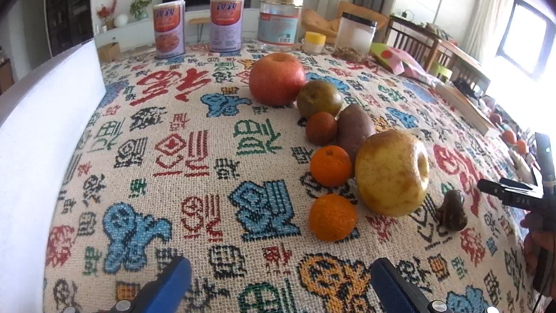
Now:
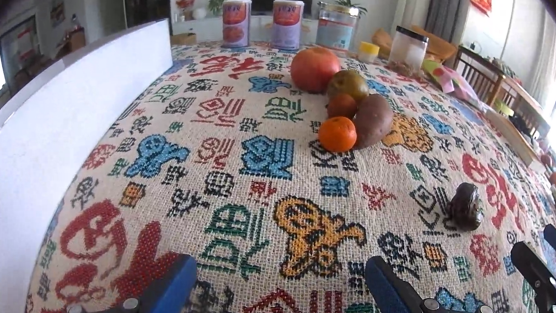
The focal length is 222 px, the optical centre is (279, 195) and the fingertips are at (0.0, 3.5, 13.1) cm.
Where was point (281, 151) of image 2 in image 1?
[276, 199]
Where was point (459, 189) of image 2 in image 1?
[447, 195]
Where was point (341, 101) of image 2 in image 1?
[323, 122]
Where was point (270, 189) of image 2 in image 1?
[285, 252]
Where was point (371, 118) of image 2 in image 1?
[360, 140]
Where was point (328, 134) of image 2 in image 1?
[324, 170]
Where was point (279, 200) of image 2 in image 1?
[299, 263]
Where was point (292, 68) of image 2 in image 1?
[252, 81]
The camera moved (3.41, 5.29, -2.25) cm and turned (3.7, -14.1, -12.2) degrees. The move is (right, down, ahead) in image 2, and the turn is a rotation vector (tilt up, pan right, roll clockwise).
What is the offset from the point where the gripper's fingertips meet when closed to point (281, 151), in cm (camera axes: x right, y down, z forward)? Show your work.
In image 1: (276, 199)
Lens distortion: small
Corrected for the turn = (276, 199) rotated by (-3.7, 14.1, 12.2) degrees = (329, 219)
Parallax in y = 219 - 151 = 68 px
Pixels from centre = 219 - 195 = 24 px
Depth = (focal length · move down - pixels from centre · move ahead) / parallax = (222 · 5.29 - 24 · (-2.25)) / 68 = (1174.38 - (-54)) / 68 = 1228.38 / 68 = 18.1 cm
Right of the camera = (x - centre x) · depth / focal length = (281 - 279) · 18.1 / 222 = 0.2 cm
Down from the camera = (y - centre y) · depth / focal length = (151 - 195) · 18.1 / 222 = -3.6 cm
Offset = (right, down, depth) - fingertips = (0.2, -3.6, 18.1) - (0.0, 3.5, 13.1) = (0.2, -7.1, 5.0) cm
If I closed now, would that point be between the fingertips? no
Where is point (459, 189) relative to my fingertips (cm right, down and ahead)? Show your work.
In image 1: (447, 195)
Lens distortion: too large to triangulate
Estimated depth ≈ 13.7 cm
Right of the camera ≈ 14.7 cm
Down from the camera ≈ -0.5 cm
Offset = (right, down, depth) - fingertips = (14.7, -0.5, 13.7) - (0.0, 3.5, 13.1) = (14.7, -4.0, 0.6) cm
If I closed now, would that point be between the fingertips? no
